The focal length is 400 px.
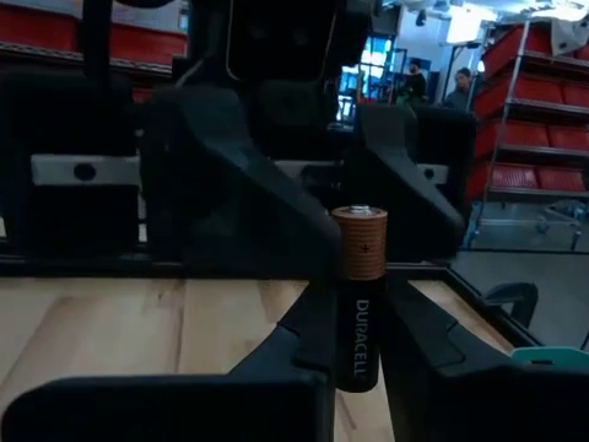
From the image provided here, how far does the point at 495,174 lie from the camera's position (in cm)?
309.7

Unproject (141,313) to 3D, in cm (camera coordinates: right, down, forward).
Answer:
(-16.5, 10.1, 44.1)

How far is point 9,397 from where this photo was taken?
0.318m

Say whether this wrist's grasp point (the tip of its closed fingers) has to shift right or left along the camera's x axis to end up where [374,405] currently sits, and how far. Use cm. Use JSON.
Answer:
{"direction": "right", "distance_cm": 5.7}

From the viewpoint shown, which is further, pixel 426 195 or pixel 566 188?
pixel 566 188

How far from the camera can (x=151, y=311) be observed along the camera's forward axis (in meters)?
0.445

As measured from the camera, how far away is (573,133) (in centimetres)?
316.6

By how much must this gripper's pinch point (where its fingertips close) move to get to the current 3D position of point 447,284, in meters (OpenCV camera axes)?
(0.216, 0.077, 0.486)

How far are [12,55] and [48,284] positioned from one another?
2028mm

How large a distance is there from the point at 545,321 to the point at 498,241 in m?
1.160

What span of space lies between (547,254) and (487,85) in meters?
1.435

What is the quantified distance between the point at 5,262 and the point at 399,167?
1.679 ft

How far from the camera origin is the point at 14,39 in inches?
76.26

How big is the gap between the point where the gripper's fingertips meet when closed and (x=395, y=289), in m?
0.018

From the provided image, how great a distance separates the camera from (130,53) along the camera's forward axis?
6.801 ft

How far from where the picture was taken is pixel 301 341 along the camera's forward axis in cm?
6.9

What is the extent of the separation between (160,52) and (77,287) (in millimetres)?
1938

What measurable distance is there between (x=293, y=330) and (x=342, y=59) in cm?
14.4

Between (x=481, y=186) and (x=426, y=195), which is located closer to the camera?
(x=426, y=195)

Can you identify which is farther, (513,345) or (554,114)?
(554,114)

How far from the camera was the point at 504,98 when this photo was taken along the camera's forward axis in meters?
2.862

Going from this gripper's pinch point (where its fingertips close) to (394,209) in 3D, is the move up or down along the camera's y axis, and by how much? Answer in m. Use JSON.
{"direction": "up", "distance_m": 0.022}

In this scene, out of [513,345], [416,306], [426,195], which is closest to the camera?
[416,306]

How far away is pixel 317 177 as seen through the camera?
0.544ft

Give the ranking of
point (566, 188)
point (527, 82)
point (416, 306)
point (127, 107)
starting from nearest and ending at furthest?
point (416, 306), point (127, 107), point (527, 82), point (566, 188)

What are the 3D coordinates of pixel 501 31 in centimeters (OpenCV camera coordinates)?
(155.5, -142.5, 292.6)

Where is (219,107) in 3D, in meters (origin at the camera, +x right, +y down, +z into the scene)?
(-0.023, -0.035, 0.125)
